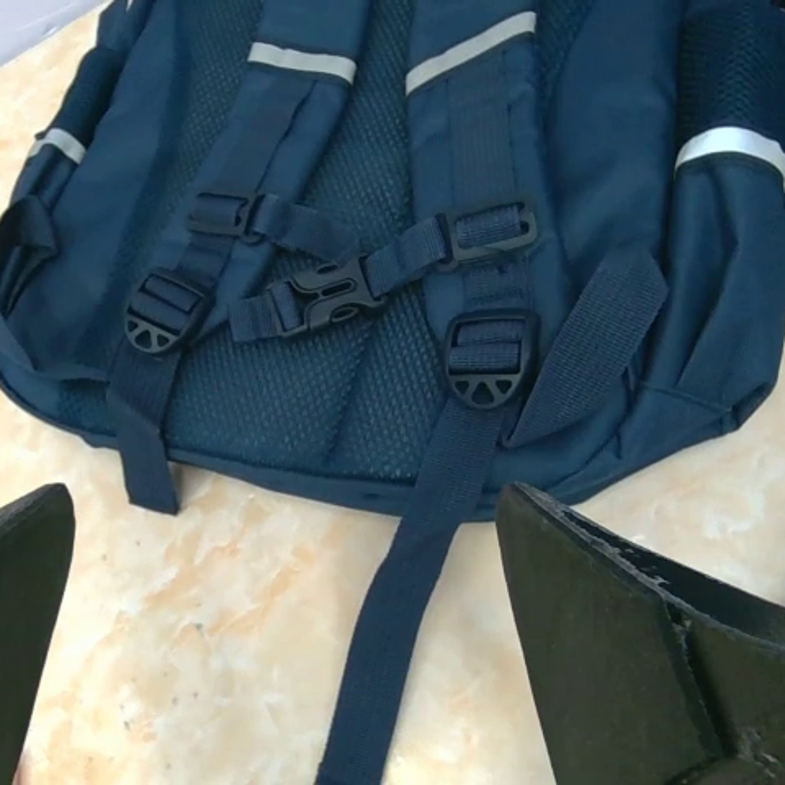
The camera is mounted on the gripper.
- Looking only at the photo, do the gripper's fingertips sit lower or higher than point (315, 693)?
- higher
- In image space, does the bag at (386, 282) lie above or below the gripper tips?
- above
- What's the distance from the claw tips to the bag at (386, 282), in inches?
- ~6.2 inches
